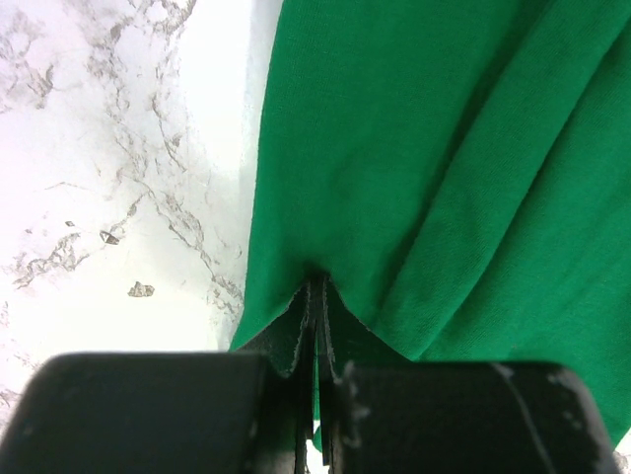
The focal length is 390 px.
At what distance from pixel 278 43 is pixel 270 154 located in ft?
0.105

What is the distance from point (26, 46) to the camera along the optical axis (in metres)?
0.110

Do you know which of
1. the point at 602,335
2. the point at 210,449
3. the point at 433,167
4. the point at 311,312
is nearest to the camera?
the point at 210,449

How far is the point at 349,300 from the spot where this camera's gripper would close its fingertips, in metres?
0.014

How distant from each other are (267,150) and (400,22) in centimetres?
5.3

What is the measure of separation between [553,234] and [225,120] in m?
0.118

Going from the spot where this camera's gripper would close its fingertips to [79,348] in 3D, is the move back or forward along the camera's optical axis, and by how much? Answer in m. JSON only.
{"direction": "forward", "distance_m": 0.021}

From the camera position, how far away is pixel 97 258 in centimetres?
14.7

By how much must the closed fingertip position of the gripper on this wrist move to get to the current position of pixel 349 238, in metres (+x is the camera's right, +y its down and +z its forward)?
(0.012, -0.019, -0.010)

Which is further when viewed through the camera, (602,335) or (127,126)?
(602,335)

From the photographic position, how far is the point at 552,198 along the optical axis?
0.129 m

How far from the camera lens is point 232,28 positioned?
0.108 meters

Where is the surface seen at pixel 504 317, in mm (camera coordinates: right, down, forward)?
(70, 30, 147)

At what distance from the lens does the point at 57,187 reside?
0.132 m

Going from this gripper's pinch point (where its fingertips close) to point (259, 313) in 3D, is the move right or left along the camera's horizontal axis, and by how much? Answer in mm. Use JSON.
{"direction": "left", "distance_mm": 22}

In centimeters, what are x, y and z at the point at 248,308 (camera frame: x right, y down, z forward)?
(-2.8, 2.7, 15.1)

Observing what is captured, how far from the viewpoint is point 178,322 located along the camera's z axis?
16.3 cm

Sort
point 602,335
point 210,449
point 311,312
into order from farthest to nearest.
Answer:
point 602,335
point 311,312
point 210,449

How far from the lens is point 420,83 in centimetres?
11.7

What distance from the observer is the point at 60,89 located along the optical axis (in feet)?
0.381

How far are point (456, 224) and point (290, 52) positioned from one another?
7.7 centimetres

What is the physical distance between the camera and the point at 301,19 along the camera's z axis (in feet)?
0.346

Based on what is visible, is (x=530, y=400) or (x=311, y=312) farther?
(x=311, y=312)

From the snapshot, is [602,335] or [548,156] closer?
[548,156]

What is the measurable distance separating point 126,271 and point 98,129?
2.16 inches

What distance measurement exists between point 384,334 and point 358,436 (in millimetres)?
123

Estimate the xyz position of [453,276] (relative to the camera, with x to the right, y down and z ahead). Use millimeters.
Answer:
(47, 14, 138)
